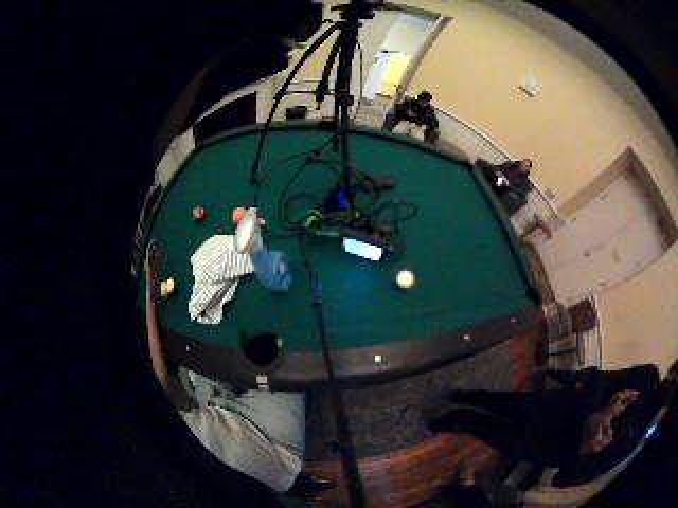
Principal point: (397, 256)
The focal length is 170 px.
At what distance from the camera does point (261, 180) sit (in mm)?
402

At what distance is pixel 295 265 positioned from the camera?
361mm

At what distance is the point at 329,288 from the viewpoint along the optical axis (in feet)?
1.219

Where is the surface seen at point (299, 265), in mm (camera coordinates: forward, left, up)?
(365, 229, -22)

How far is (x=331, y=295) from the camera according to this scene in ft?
1.206

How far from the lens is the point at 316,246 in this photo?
400mm

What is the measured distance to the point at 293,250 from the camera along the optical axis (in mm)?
371

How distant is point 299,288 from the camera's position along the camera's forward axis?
34.6cm

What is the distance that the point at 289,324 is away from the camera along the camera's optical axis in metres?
0.305

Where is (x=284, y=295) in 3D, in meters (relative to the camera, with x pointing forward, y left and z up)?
(0.328, 0.251, -0.087)

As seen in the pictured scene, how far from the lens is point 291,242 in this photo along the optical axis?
376 mm
